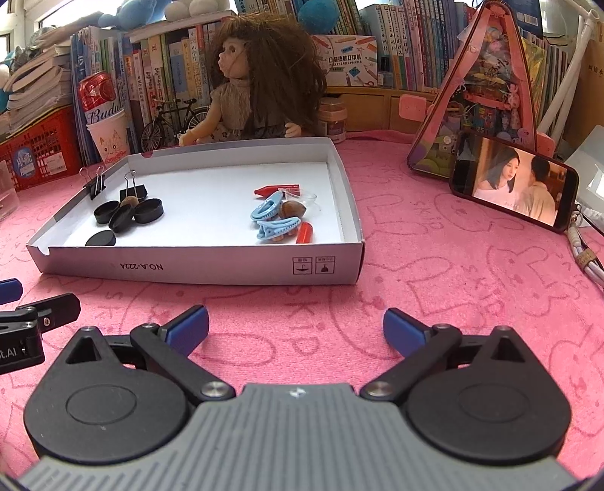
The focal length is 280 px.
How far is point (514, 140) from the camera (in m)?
0.25
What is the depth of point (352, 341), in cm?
15.0
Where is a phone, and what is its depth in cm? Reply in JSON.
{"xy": [521, 183], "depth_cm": 24.1}
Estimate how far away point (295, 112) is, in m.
0.35
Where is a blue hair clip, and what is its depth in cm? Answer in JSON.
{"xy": [273, 229], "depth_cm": 22.1}
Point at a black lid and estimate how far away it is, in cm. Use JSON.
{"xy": [105, 237], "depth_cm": 22.1}
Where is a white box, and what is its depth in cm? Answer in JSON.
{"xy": [204, 176], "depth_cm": 33.4}
